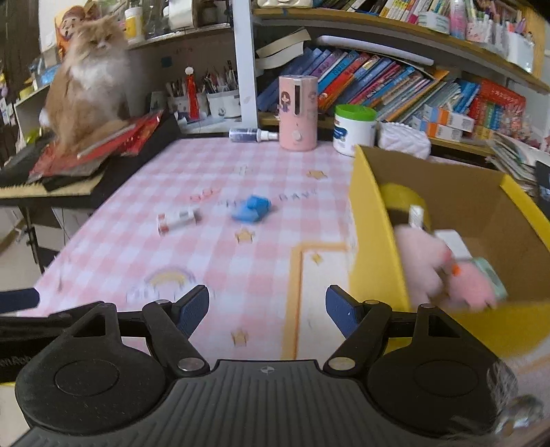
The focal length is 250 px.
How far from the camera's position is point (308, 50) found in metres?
0.519

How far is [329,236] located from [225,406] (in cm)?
29.1

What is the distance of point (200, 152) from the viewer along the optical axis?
54.5 centimetres

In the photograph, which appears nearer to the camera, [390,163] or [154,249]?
[390,163]

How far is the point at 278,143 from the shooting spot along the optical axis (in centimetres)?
56.3

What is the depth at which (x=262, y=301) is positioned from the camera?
9.78 inches

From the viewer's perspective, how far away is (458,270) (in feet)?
0.699

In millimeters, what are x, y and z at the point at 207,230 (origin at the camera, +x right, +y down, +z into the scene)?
(-77, 3, 335)

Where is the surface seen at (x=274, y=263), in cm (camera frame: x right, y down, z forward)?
(1.1, 3.9, 28.8)

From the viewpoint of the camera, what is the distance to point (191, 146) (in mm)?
581

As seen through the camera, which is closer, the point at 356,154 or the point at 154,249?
the point at 356,154

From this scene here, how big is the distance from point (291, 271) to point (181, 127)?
0.590 metres

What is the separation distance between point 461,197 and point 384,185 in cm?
12.3

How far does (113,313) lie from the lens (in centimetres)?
7.5

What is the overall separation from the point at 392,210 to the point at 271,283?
144 mm

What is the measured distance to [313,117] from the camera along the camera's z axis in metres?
0.486

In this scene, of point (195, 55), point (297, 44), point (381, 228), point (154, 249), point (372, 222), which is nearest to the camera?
point (381, 228)

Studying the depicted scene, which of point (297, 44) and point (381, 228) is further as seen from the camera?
point (297, 44)

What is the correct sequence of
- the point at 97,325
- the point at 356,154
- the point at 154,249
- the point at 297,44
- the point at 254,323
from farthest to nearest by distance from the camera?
the point at 297,44 > the point at 154,249 > the point at 356,154 > the point at 254,323 > the point at 97,325

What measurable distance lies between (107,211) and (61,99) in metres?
0.377

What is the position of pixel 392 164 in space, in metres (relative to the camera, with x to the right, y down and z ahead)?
(0.144, -0.072, 0.261)

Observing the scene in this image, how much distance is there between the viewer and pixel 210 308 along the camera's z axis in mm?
243

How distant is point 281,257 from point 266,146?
1.084 ft
